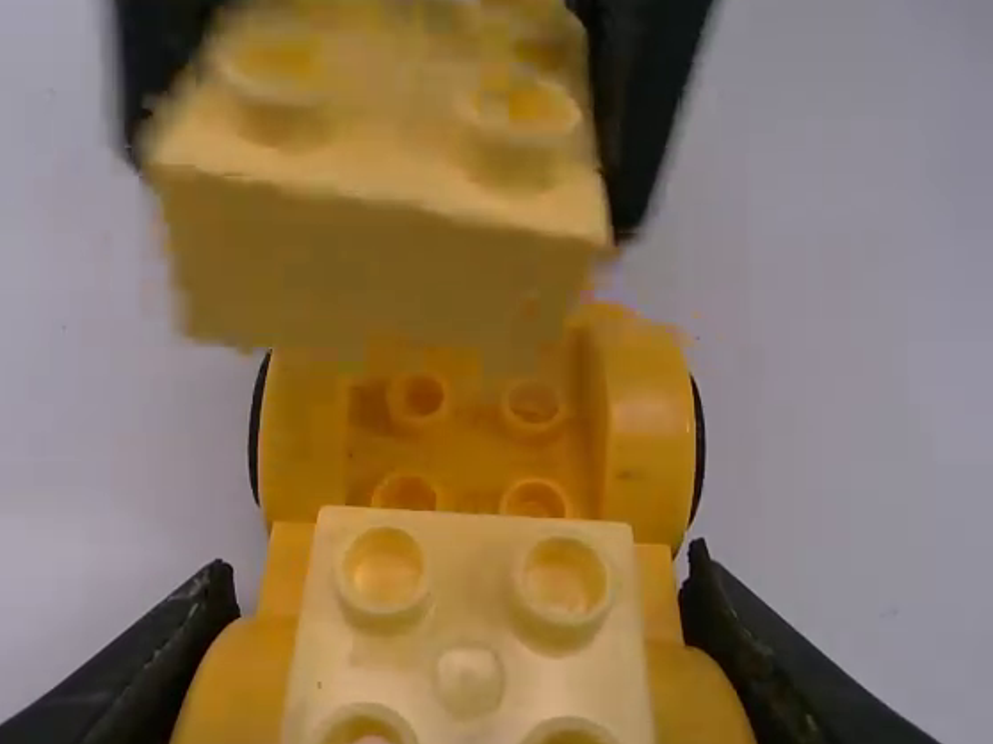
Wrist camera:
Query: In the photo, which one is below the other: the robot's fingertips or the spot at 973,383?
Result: The robot's fingertips appear below the spot at 973,383 in the photo.
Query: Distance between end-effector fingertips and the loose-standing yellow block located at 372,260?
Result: It's 5.8 cm.
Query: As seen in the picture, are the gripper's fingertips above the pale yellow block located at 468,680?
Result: Yes.
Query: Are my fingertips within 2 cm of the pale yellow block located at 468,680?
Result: No.
